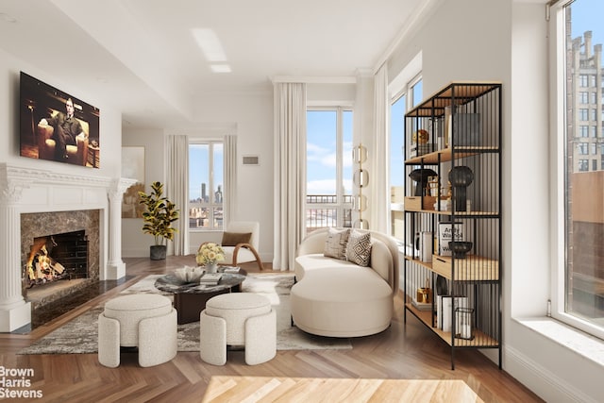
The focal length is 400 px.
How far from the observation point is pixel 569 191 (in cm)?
242

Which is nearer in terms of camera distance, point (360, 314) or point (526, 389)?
point (526, 389)

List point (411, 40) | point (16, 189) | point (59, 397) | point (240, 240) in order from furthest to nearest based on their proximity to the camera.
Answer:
1. point (240, 240)
2. point (411, 40)
3. point (16, 189)
4. point (59, 397)

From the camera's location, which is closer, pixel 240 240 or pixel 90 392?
pixel 90 392

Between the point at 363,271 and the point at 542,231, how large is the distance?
157 cm

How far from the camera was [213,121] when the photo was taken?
7.19m

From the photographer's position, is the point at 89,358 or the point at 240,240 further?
the point at 240,240

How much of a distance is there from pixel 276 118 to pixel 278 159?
0.65 metres

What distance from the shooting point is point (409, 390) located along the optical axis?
2344 mm

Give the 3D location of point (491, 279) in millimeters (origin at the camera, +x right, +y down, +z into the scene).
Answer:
(1242, 514, 2639)

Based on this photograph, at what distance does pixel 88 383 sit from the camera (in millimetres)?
2410

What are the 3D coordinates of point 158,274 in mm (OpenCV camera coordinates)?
(-2094, 1057, 5848)

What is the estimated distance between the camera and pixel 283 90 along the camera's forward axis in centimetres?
642

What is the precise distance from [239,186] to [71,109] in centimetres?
297

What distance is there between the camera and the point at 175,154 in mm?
7652

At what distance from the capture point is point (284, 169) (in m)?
6.42

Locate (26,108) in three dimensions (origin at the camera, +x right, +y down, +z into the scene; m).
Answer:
(-2.54, -0.86, 3.72)

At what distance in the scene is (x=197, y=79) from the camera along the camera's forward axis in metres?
6.41

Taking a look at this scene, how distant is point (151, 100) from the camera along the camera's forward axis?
18.2 ft

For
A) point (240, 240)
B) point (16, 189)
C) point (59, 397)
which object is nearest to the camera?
point (59, 397)

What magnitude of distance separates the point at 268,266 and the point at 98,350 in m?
3.93

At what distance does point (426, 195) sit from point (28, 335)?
3.44m

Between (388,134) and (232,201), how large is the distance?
139 inches
